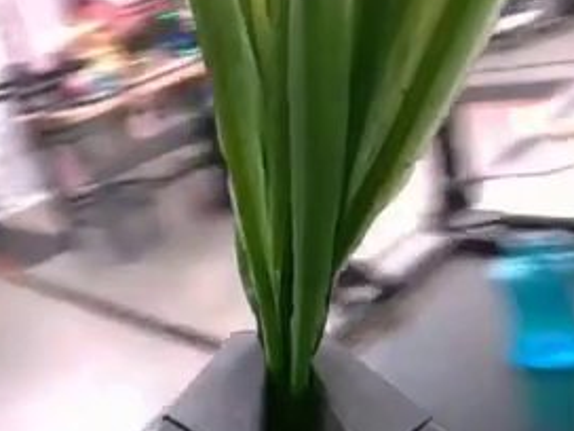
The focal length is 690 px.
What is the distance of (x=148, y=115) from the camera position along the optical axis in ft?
12.686

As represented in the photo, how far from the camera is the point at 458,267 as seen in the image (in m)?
0.812

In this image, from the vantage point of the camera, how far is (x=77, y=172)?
12.260 feet

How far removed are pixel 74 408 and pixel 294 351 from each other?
2546mm

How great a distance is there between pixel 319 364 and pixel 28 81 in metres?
3.967

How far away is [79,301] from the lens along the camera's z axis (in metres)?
3.368

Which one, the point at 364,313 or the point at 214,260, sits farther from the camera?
the point at 214,260

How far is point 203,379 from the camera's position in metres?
0.085

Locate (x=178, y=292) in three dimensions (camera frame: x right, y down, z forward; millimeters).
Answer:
(-512, 361, 3148)

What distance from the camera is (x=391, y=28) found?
8.8cm

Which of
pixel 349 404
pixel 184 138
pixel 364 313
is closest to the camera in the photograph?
pixel 349 404

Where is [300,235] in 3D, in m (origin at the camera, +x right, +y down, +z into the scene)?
(0.002, 0.003, 0.089)

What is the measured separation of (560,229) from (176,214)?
3.573 m

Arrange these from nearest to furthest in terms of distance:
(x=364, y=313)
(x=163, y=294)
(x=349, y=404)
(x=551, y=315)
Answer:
(x=349, y=404) → (x=551, y=315) → (x=364, y=313) → (x=163, y=294)

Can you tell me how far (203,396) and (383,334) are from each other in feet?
2.150

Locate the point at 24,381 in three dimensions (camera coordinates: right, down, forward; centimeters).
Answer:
(-108.5, 68.4, 269.5)

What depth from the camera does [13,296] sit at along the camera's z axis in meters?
3.622

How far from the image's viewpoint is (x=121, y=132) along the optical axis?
3.732 m

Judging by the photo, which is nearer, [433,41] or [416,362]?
[433,41]

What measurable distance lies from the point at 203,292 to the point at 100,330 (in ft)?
1.623

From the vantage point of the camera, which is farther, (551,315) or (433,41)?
(551,315)

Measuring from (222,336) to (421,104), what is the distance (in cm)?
262.7

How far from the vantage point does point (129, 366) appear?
2607 mm
